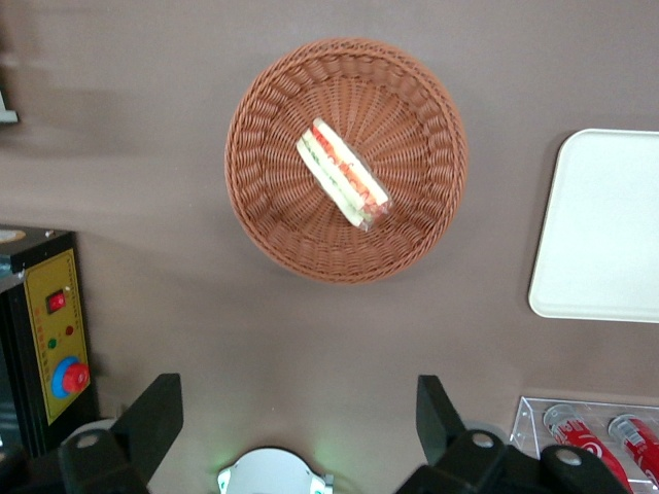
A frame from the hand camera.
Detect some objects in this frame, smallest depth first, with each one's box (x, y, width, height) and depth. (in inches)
wrapped sandwich: [297, 118, 95, 113]; 17.6 in
brown wicker basket: [226, 38, 241, 245]; 19.5 in
black and yellow machine: [0, 224, 98, 233]; 21.5 in
white tray: [529, 129, 130, 194]; 22.0 in
red soda can: [544, 404, 88, 88]; 24.1 in

